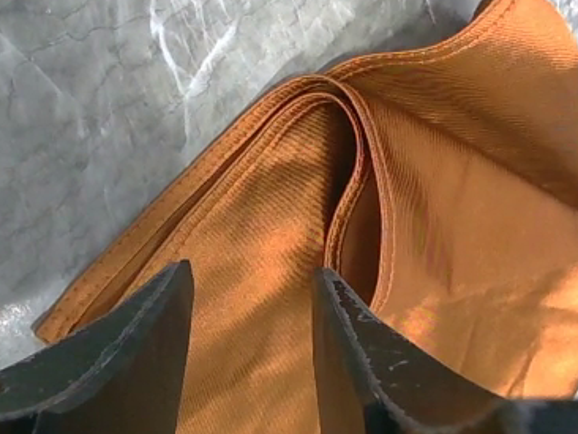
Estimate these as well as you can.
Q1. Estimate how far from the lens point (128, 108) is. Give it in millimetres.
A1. Roughly 187 mm

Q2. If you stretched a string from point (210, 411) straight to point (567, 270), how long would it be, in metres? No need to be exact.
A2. Roughly 0.21 m

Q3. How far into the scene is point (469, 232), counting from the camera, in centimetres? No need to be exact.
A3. Roughly 25 cm

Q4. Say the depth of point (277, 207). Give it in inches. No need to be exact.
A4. Roughly 9 in

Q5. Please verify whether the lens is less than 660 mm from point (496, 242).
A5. Yes

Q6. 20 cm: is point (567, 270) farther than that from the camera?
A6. Yes

